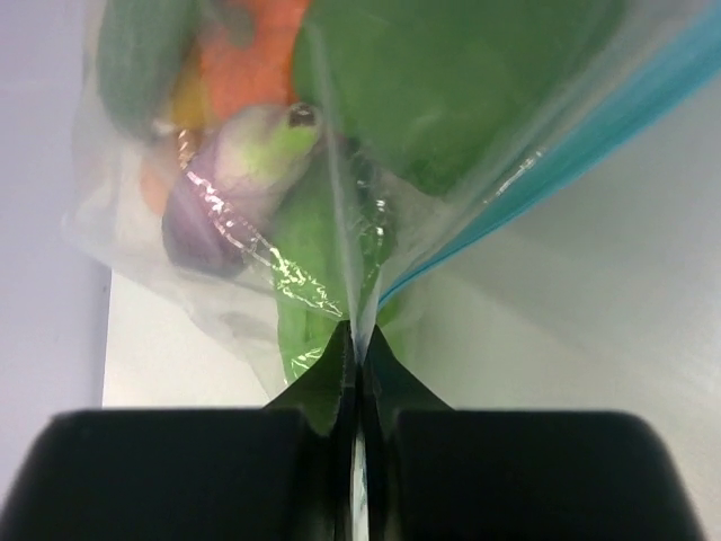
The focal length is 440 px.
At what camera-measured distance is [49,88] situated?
1.020ft

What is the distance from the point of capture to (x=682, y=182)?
0.422 ft

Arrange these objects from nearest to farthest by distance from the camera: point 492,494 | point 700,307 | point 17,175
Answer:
1. point 492,494
2. point 700,307
3. point 17,175

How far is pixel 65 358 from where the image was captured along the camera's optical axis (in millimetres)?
423

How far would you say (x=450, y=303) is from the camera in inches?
7.20

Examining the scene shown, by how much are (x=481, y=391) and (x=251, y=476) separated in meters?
0.162

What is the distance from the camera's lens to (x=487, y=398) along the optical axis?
178 mm

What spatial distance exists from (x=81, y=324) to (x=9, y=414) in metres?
0.106

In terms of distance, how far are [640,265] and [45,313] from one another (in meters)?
0.446

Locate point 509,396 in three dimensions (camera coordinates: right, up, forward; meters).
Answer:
(0.057, -0.047, 0.172)

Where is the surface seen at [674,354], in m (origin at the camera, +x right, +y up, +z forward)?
(0.096, -0.025, 0.136)

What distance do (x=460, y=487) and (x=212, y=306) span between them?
28.6 centimetres

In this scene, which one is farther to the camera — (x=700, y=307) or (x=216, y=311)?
(x=216, y=311)

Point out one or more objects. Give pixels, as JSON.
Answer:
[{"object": "fake food", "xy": [452, 79]}, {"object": "zip-top bag", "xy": [237, 272]}]

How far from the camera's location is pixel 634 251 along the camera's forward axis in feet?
0.455

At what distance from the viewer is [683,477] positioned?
13.9 cm

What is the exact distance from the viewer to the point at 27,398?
16.28 inches

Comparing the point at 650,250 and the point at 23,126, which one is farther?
the point at 23,126
